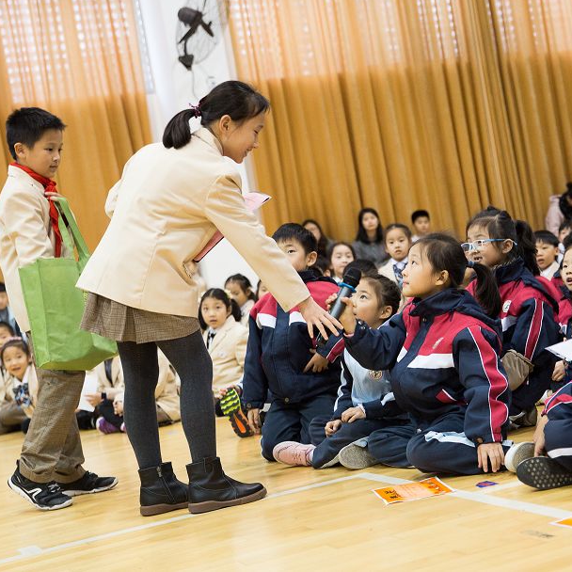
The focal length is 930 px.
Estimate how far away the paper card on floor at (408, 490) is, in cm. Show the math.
Opposite edges: (377, 497), (446, 484)
Actual span ≈ 18.9 cm
Apparent span = √((446 - 377)² + (497 - 484)²) = 70 px
Depth = focal length × actual span / apparent span = 930 × 18.9 / 70 = 251.1 cm
